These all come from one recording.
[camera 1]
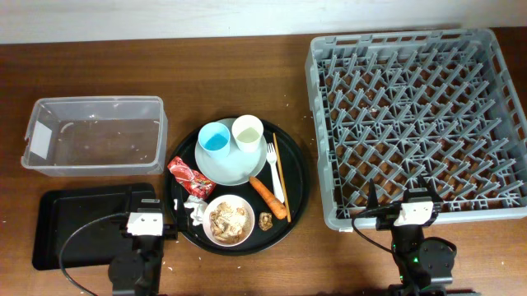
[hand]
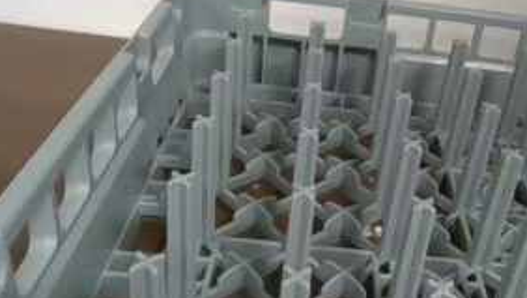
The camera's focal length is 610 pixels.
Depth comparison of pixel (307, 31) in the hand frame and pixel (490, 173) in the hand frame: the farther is pixel (307, 31) in the hand frame.
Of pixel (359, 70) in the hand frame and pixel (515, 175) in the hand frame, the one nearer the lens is pixel (515, 175) in the hand frame.
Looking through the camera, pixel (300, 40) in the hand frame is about 51 centimetres away.
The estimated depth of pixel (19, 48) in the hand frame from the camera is 60 centimetres.
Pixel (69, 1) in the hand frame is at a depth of 63 centimetres.
